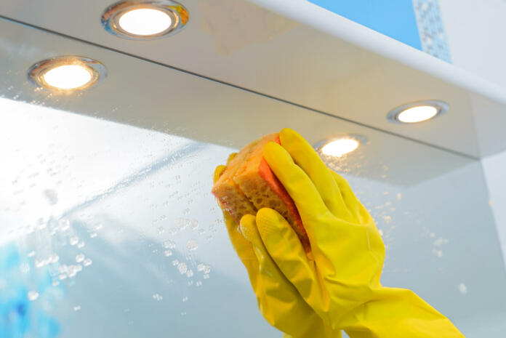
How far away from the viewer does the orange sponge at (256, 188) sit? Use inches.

About 26.4 in.

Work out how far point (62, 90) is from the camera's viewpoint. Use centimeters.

The camera is 75.4 cm from point (62, 90).

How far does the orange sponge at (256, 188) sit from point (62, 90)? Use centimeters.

My estimate is 20.1 cm.

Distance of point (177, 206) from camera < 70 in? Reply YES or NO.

YES

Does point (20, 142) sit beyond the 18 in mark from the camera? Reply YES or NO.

YES

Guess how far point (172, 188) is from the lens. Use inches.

32.4 in.

